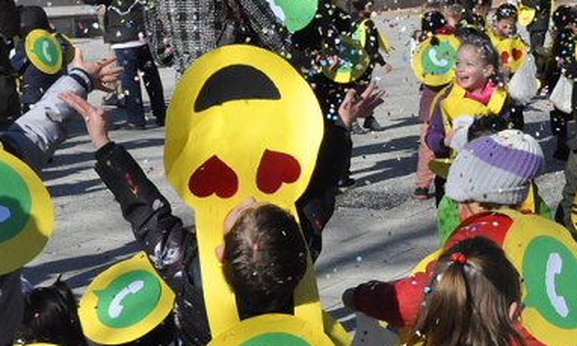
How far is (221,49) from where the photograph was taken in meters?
3.94

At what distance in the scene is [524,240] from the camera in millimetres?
3634

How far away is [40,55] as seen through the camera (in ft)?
33.1

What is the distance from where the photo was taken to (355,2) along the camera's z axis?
1044cm

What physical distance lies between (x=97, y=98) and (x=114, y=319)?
428 inches

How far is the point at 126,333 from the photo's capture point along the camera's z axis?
487cm

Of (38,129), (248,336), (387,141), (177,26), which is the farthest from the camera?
(387,141)

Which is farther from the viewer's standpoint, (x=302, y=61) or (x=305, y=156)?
(x=302, y=61)

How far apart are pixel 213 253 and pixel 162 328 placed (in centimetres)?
143

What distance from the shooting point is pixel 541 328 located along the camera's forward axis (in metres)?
3.47

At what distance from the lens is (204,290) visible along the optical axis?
3551mm

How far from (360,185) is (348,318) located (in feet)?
12.7

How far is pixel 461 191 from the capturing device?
3978 millimetres

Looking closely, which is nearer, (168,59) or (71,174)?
(168,59)

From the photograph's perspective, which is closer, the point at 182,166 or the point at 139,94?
the point at 182,166

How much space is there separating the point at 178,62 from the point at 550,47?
7.99 meters

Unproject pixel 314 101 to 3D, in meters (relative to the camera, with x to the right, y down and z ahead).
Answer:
(0.08, -0.20, 3.93)

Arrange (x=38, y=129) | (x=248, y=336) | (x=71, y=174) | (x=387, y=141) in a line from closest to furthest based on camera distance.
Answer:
(x=248, y=336) → (x=38, y=129) → (x=71, y=174) → (x=387, y=141)

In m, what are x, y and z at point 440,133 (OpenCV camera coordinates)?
(0.94, -0.25, 8.40)

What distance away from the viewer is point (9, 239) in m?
3.73

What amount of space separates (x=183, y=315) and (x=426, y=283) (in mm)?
683

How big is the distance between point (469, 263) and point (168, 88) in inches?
532

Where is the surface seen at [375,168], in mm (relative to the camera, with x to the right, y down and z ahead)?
(725, -39, 11300)
